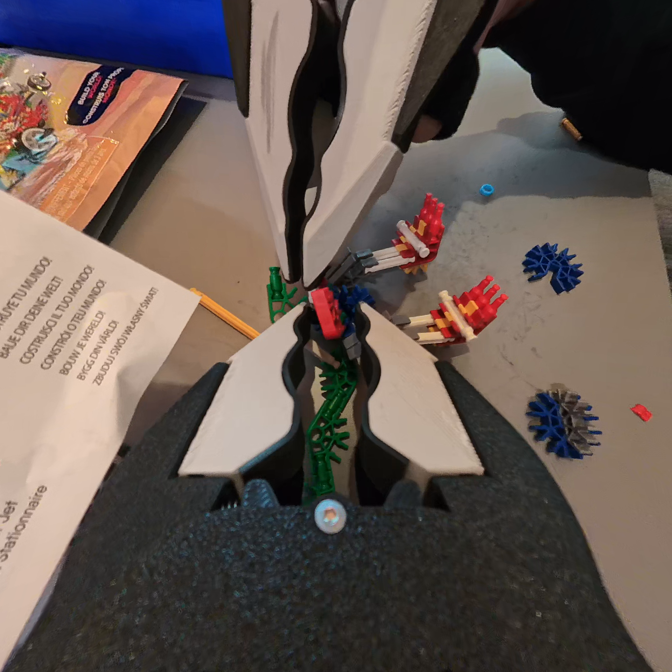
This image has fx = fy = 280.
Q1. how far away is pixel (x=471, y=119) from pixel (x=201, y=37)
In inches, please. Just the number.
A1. 9.3

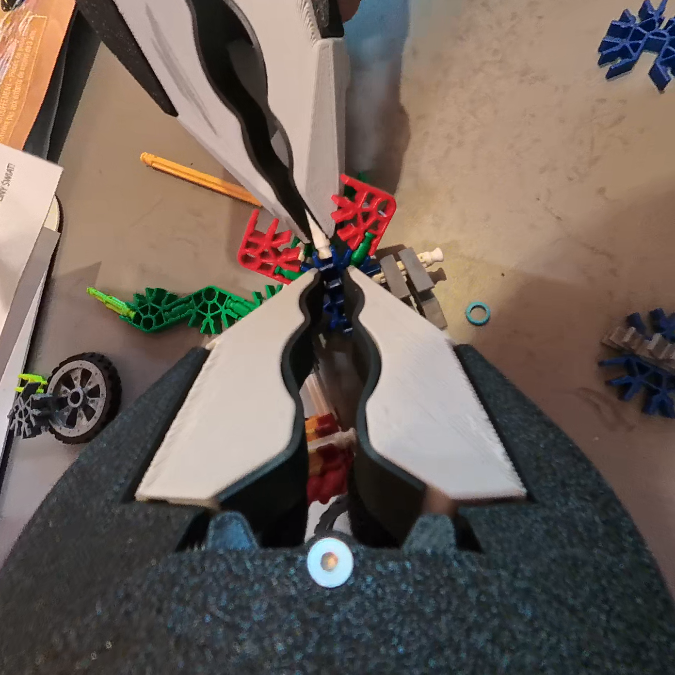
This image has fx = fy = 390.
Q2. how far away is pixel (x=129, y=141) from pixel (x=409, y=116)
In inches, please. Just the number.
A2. 6.4

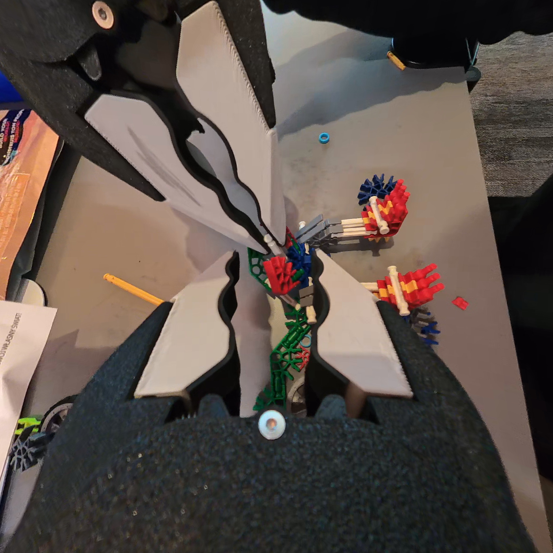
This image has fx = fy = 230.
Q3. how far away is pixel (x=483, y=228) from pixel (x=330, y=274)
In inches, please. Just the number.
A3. 6.4

